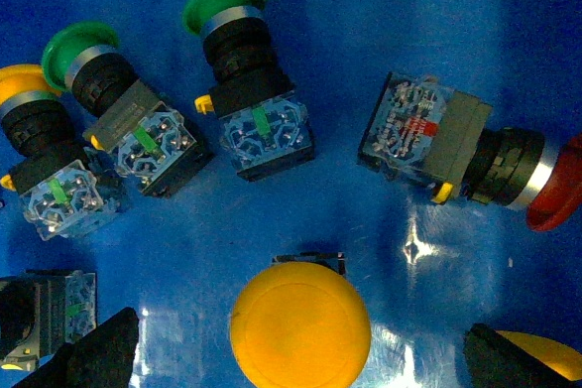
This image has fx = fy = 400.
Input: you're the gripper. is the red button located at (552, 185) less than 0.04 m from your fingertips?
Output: No.
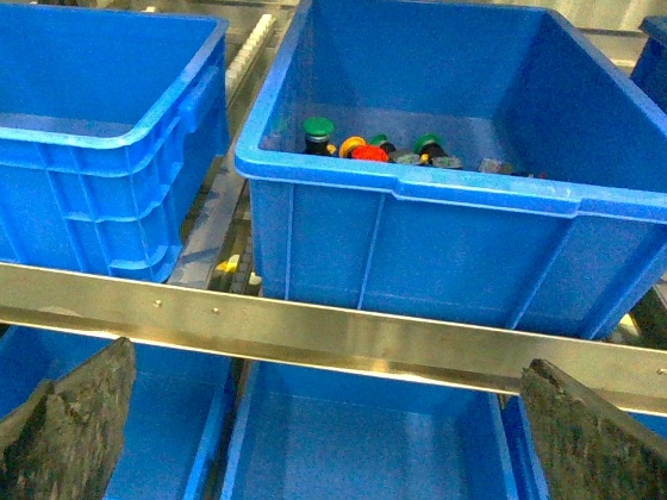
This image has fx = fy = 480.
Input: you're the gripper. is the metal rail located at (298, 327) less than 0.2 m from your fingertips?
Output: No.
